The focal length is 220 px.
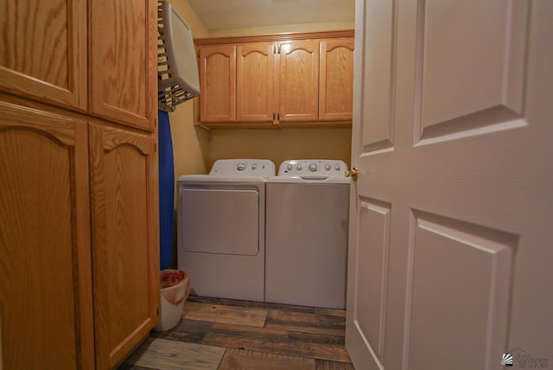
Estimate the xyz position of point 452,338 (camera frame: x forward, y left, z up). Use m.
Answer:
(0.48, -0.39, -0.34)

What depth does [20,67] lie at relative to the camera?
1.86 ft

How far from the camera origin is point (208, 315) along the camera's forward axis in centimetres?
145

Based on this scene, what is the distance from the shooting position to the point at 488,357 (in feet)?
1.33

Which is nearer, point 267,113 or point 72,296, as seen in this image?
point 72,296

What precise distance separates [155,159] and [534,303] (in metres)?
1.31

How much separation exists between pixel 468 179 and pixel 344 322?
129 centimetres

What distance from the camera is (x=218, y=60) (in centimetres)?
200

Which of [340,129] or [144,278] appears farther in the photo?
[340,129]

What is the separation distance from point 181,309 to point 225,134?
65.0 inches

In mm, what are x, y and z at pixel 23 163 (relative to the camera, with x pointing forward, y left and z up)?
(585, 672, 56)

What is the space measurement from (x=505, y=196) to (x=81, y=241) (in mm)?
1107

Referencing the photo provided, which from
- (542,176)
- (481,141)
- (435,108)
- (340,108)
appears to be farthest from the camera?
(340,108)

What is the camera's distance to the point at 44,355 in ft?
2.12

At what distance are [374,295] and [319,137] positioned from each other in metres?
1.67

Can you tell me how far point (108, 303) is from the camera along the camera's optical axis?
843mm

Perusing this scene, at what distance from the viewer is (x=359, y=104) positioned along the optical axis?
99 centimetres

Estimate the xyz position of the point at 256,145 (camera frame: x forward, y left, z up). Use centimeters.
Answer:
(232, 21, 41)

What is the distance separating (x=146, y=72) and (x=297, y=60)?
1.32 metres

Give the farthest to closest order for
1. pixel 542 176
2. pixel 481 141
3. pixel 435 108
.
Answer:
pixel 435 108 → pixel 481 141 → pixel 542 176

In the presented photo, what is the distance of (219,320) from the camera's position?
1.40 metres

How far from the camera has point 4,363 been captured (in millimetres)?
558
